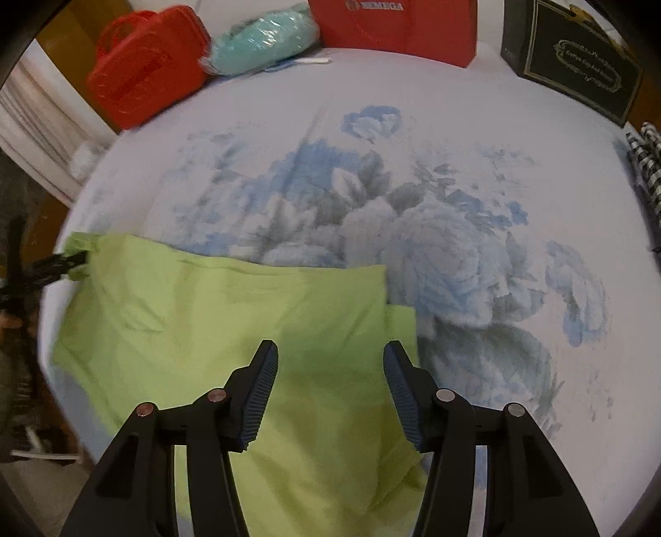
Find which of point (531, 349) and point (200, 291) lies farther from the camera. Point (200, 291).
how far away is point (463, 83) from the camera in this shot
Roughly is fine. ~10 inches.
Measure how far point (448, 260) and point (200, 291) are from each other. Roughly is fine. ~8 inches.
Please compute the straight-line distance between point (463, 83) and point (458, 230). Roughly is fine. ~11 inches.
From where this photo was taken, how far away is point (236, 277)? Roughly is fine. ~8 inches.
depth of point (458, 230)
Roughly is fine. ~7 inches.
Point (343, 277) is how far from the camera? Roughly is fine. ~7 inches.
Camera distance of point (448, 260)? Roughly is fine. ~7 inches.
